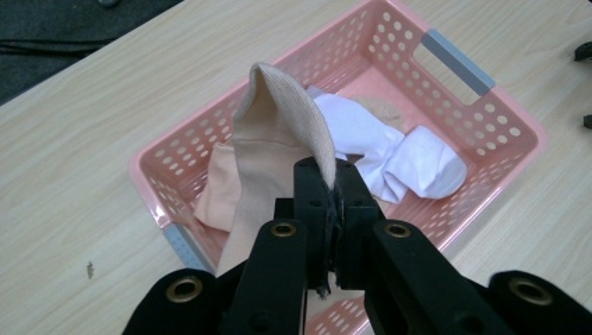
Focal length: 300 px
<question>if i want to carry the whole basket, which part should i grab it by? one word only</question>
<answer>handles</answer>
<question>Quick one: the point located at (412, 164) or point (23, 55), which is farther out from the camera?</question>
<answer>Point (23, 55).</answer>
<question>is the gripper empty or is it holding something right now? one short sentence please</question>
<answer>it's closed on a piece of beige fabric.</answer>
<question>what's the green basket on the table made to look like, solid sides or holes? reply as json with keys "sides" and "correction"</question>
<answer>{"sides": "holes", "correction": "the basket is pink, not green"}</answer>
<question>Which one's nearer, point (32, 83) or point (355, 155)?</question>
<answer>Point (355, 155).</answer>
